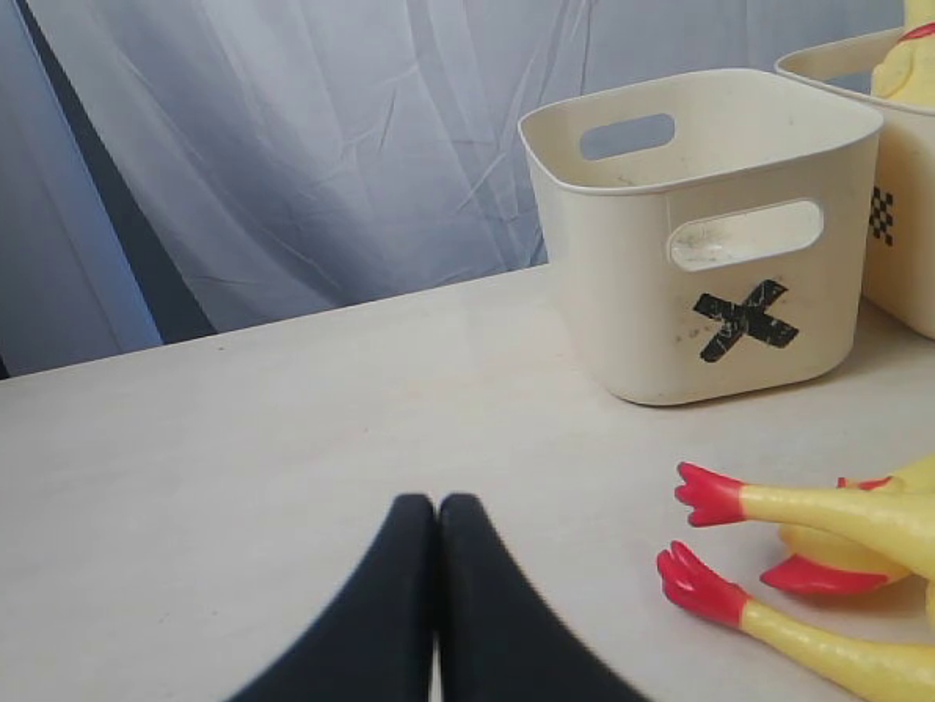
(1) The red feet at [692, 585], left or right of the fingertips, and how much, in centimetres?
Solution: 10.7cm right
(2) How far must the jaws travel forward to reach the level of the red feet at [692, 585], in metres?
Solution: ~0.167m
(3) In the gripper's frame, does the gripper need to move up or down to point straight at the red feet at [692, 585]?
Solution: down
